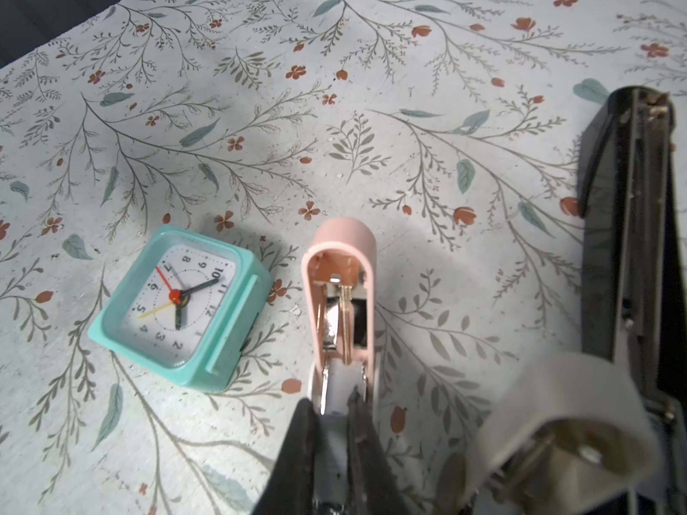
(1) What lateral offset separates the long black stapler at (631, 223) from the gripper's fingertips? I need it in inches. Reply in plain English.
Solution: The arm's lateral step to align the jaws with the long black stapler at (631, 223) is 4.8 in to the right.
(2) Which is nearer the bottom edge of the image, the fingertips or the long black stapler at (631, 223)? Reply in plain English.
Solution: The fingertips are closer to the bottom edge than the long black stapler at (631, 223).
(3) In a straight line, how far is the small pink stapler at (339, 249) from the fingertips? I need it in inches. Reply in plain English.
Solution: Distance from the claw tips to the small pink stapler at (339, 249) is estimated at 2.0 in.
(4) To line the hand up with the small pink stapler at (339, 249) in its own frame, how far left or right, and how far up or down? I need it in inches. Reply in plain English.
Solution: Aligning the claw with the small pink stapler at (339, 249) in the gripper's frame takes 0.1 in to the right and 2.0 in up.
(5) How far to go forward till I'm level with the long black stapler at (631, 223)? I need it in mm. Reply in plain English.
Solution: Counting only the direction the gripper points, the long black stapler at (631, 223) is ahead of the jaw tips by 45 mm.
